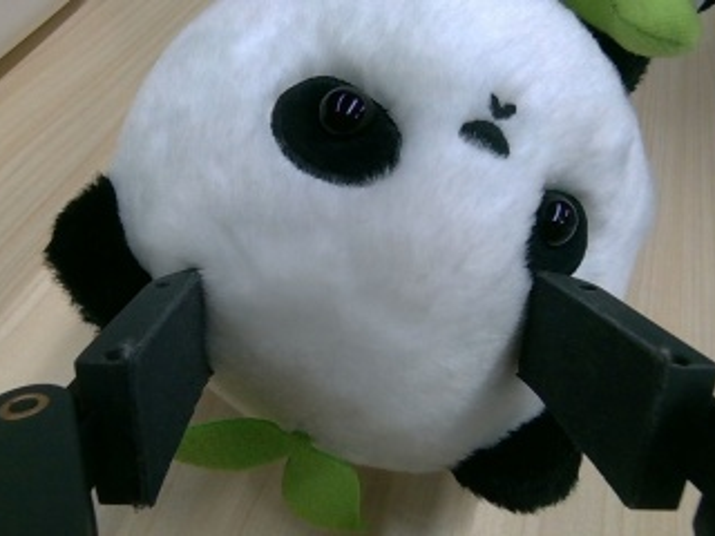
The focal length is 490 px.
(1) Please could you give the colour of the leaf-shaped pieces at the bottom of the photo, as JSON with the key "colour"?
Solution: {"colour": "green"}
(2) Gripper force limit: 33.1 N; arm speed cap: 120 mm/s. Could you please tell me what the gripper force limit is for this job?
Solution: The gripper force limit for this job is 33.1 N.
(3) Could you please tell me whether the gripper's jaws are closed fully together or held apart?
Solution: The gripper's jaws are held apart, with the soft toy between them.
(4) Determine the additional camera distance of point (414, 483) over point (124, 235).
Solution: 6.4 cm
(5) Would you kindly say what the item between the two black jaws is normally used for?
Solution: It is a stuffed toy, normally used for play, cuddling or decoration.
